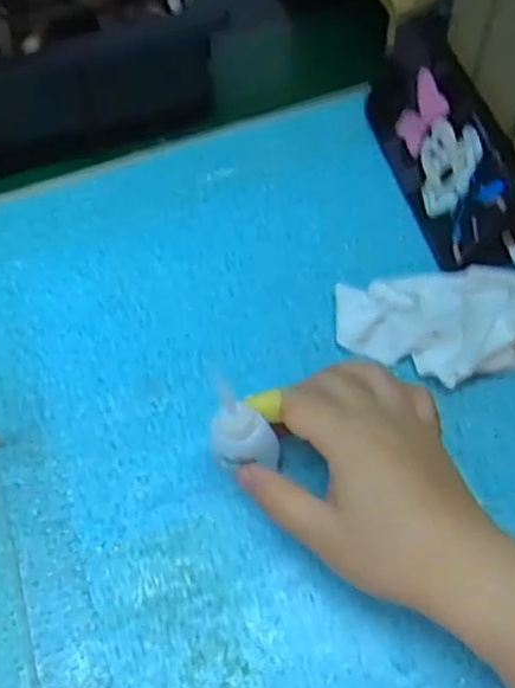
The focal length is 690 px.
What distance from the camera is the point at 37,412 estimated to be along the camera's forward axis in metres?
0.388

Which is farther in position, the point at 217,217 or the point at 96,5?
the point at 96,5

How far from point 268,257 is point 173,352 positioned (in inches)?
3.43

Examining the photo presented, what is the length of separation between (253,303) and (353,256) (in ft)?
0.227

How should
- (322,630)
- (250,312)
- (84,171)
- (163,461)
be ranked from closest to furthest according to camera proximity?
(322,630) → (163,461) → (250,312) → (84,171)

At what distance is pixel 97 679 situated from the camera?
12.50 inches

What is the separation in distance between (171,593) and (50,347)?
0.163 metres

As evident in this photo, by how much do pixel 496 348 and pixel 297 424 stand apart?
0.119 meters

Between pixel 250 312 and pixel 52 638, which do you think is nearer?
pixel 52 638

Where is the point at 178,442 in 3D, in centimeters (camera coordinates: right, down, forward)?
(-4.3, 5.4, 37.5)

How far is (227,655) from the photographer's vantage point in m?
0.321

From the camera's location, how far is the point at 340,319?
0.399 metres

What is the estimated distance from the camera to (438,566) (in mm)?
281

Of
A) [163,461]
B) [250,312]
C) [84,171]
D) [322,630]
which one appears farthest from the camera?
[84,171]

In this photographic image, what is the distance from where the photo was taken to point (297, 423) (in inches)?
12.62

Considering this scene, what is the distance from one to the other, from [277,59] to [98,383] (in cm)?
43.5

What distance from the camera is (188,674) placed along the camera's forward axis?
0.318 meters

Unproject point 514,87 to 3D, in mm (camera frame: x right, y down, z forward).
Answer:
(129, -130, 359)

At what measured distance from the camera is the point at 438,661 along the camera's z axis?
0.315 metres

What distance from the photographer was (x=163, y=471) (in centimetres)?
36.7

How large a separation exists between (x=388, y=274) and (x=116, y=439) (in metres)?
0.188

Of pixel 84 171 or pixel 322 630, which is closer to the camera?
pixel 322 630

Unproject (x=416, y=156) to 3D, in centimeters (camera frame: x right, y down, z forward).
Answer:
(9.7, -11.5, 43.4)
